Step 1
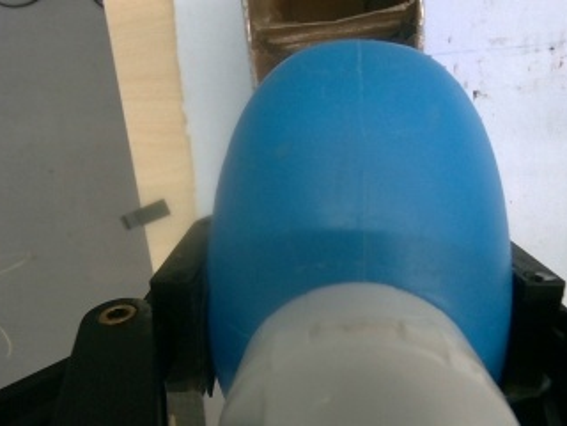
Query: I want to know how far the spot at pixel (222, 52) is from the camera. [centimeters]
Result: 40.8
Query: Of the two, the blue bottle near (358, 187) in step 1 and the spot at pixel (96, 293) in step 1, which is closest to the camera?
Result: blue bottle near (358, 187) in step 1
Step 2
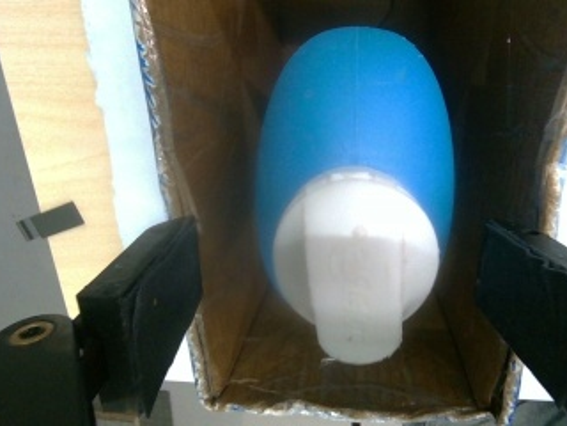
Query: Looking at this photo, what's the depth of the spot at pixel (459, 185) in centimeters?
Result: 15.4
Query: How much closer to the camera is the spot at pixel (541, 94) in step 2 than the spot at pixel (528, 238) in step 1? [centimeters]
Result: 30.4
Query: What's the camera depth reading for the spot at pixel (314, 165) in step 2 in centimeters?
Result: 8.6
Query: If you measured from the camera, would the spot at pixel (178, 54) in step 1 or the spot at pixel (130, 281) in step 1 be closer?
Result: spot at pixel (178, 54) in step 1
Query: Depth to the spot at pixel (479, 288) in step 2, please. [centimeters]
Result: 8.9
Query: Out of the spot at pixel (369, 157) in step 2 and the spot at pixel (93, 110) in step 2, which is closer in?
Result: spot at pixel (369, 157) in step 2
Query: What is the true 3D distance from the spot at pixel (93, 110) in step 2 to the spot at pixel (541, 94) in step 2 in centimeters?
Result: 29.3
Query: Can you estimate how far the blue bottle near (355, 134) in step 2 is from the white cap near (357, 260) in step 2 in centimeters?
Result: 3.2
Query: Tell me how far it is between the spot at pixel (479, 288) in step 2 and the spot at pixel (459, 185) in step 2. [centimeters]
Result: 7.6
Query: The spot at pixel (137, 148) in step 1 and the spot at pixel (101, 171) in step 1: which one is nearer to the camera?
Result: spot at pixel (137, 148) in step 1
